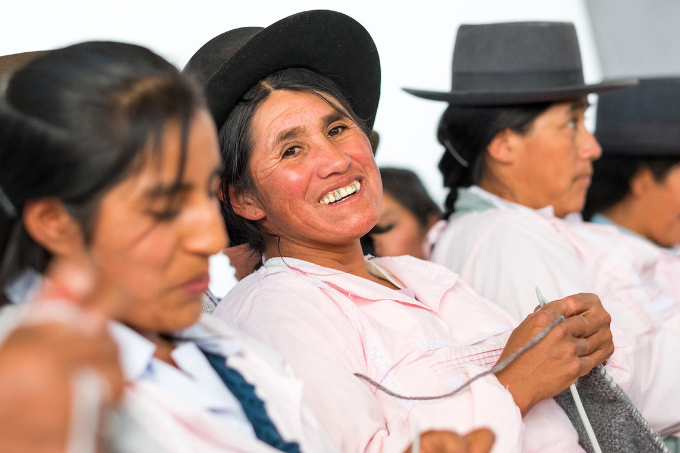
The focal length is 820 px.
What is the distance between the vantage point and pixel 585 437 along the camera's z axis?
1.91 m

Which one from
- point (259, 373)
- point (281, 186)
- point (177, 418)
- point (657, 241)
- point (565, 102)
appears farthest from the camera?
point (657, 241)

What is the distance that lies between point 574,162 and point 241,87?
1.30 metres

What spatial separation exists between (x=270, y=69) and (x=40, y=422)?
1.34 metres

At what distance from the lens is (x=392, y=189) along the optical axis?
3407mm

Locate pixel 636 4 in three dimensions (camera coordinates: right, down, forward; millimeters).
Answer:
(1758, -1319, 4792)

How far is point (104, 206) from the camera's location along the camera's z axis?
1.10 m

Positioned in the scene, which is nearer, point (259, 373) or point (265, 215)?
point (259, 373)

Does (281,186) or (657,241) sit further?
(657,241)

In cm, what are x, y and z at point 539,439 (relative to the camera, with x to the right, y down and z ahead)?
(45, 48, 182)

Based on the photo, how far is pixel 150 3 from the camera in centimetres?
336

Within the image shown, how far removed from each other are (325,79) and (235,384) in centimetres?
106

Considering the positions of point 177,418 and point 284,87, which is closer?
point 177,418

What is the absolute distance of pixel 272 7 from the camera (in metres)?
3.59

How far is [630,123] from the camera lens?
3665 millimetres

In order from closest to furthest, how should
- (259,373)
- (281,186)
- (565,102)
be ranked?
(259,373)
(281,186)
(565,102)

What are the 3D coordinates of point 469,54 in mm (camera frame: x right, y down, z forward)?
(456, -606, 2874)

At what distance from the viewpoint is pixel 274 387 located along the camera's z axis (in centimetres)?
132

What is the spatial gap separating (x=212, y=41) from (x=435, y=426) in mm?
1148

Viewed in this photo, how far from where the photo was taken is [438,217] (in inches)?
142

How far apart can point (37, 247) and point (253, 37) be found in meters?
0.93

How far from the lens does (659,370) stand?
2.29 m

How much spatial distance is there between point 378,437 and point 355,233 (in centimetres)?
59
